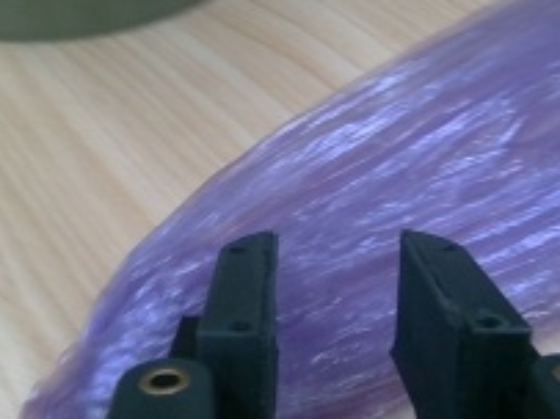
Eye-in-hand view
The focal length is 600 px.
depth from camera for the point at (315, 260)
(Unit: inches) Don't use digits.
Six inches.

Okay, the point at (508, 20) versus the point at (508, 180): which one's closer to the camera?
The point at (508, 180).

Tell me how far into the scene the point at (45, 252) sits, measured from the camera. (Unit: inches) Don't use digits.
Six inches.

How far does the point at (205, 1) lie from the point of view of this shot in inches? Don't use digits.
Eight inches.

Where along the depth axis is the point at (211, 34), counting from the camera in inches? Don't use digits.
Eight inches.

How far off is the point at (37, 235) from whoever took this picture in inches? Don't use digits.
Six inches.

